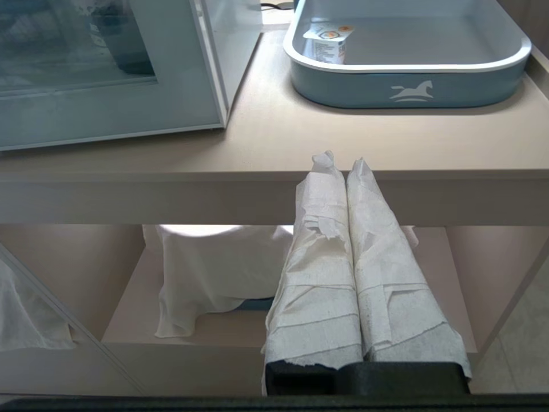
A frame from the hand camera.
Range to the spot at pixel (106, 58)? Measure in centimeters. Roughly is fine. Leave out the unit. 44
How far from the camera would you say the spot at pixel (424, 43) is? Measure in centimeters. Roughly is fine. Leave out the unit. 64
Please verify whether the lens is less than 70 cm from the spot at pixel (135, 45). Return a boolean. true
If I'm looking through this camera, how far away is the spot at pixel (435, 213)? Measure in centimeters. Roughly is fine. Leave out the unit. 45
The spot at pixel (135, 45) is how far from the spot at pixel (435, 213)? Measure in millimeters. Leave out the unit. 403
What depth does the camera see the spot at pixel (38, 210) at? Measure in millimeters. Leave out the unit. 543
